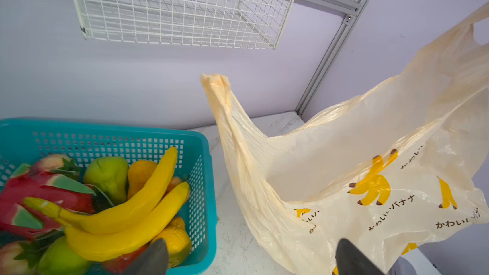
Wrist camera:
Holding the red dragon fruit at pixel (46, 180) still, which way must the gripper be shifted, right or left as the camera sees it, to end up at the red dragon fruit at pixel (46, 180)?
left
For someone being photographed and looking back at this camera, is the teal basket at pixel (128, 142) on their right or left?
right
